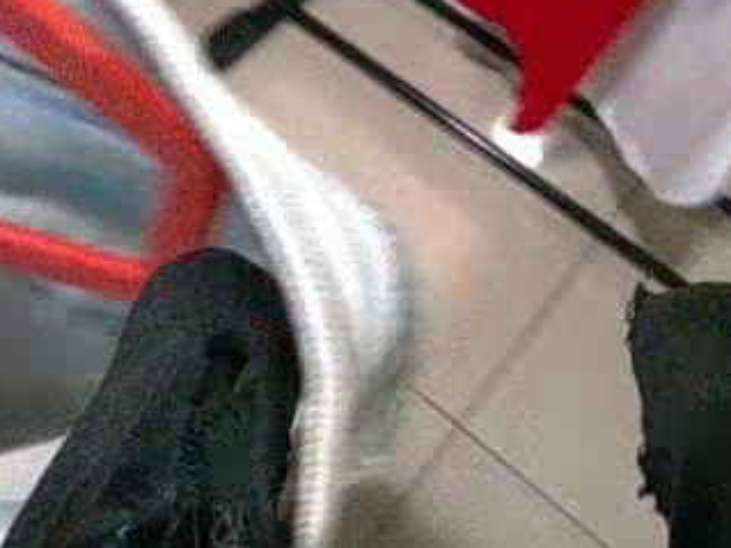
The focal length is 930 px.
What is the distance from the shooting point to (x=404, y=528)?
81.8cm

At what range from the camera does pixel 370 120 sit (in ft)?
3.298

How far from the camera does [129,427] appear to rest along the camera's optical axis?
6.7cm

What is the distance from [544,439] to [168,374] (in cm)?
84.8

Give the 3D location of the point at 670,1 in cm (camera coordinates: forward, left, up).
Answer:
(75.7, -25.7, 23.0)

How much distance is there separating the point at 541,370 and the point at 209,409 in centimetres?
86.7

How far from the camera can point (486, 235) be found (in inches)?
38.06

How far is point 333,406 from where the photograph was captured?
0.086 meters

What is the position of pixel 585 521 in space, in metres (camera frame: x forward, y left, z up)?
(0.854, -0.202, -0.226)

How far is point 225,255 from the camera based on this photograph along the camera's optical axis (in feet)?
0.278

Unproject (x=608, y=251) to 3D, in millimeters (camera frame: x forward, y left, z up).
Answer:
(986, -261, 25)

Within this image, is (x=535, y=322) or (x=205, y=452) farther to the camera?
(x=535, y=322)

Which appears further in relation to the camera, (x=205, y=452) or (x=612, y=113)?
(x=612, y=113)

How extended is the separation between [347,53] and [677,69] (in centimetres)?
40.7

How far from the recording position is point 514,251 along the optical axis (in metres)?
0.965

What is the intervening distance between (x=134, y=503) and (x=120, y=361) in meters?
0.016

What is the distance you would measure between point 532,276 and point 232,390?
35.50 inches

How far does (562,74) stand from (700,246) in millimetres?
292

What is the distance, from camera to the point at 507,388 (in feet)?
2.947

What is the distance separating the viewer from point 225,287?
8.0cm
